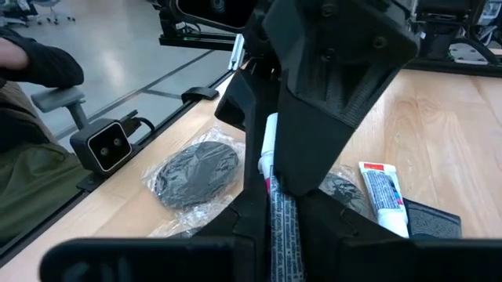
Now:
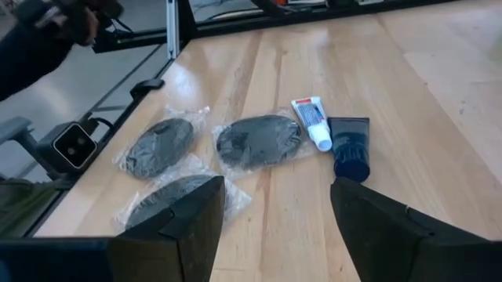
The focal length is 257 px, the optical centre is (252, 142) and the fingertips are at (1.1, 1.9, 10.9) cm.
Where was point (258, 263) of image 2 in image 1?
out of view
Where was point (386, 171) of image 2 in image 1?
out of view
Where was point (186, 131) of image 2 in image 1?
[229, 163]
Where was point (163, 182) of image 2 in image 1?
[189, 222]
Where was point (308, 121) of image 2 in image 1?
[380, 199]
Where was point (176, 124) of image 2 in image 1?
[220, 150]
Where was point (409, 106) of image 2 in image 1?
out of view
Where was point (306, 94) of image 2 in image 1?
[377, 157]
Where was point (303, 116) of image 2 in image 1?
[373, 189]
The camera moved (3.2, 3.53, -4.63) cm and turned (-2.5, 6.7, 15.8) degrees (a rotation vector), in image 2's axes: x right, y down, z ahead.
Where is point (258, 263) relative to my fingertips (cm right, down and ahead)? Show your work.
In image 1: out of view, so can't triangulate
Depth by eye ≈ 19.5 cm
Right of the camera = (x − centre x) × depth / focal length = (258 − 252) × 19.5 / 257 = 0.5 cm
Down from the camera = (y − centre y) × depth / focal length = (263 − 142) × 19.5 / 257 = 9.2 cm
Offset = (right, down, depth) − fingertips = (0.5, 9.2, 19.5) − (1.1, 1.9, 10.9) = (-0.6, 7.3, 8.6) cm
Between the fingers? no
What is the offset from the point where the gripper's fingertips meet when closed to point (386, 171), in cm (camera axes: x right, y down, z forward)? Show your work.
In image 1: out of view, so can't triangulate
Depth by eye ≈ 23.6 cm
Right of the camera ≈ 12.5 cm
Down from the camera ≈ 2.7 cm
Offset = (right, down, depth) − fingertips = (12.5, 2.7, 23.6) − (1.1, 1.9, 10.9) = (11.4, 0.8, 12.7) cm
Between the fingers? no
